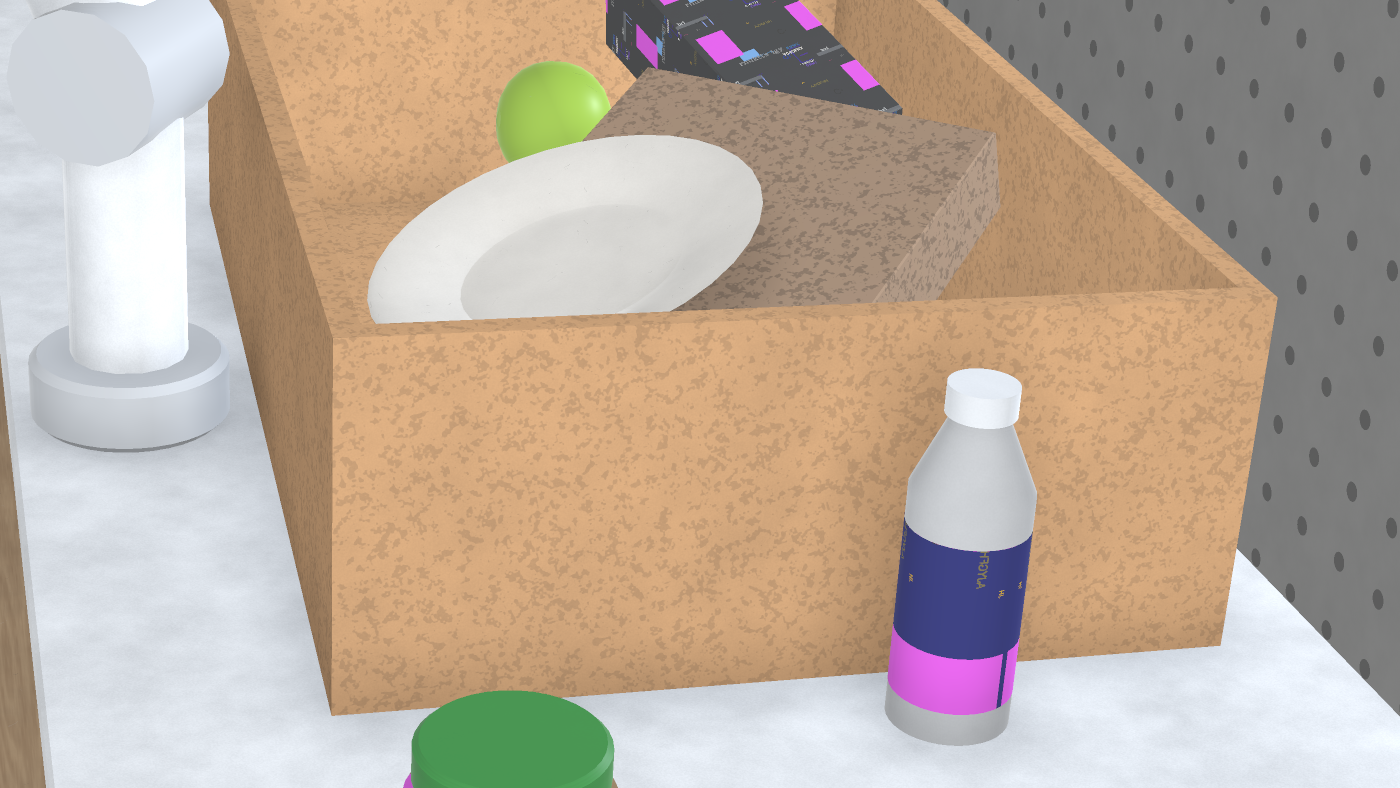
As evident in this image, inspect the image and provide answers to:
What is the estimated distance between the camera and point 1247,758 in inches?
43.34

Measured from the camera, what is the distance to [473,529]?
1067mm

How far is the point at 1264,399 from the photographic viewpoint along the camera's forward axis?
74.97 inches

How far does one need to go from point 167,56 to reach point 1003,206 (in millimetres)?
441

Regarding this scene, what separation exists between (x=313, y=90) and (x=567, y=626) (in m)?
0.590

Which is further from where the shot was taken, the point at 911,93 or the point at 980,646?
the point at 911,93

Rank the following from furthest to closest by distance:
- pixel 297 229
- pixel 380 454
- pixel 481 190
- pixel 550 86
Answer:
pixel 550 86
pixel 481 190
pixel 297 229
pixel 380 454

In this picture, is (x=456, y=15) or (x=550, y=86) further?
(x=456, y=15)

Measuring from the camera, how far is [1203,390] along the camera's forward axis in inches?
44.38

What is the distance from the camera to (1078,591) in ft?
3.789

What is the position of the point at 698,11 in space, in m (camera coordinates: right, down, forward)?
(-0.001, -0.204, 1.407)

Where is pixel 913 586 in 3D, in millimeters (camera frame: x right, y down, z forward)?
(87, 79, 1077)

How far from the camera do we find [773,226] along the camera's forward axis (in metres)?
1.225

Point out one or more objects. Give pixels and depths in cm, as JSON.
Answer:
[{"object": "plate", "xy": [573, 234], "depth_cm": 122.3}]

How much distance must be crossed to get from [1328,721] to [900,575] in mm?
204

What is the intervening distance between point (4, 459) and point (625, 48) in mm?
1392

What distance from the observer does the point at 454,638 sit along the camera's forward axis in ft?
3.564

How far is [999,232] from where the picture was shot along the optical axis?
1394 mm
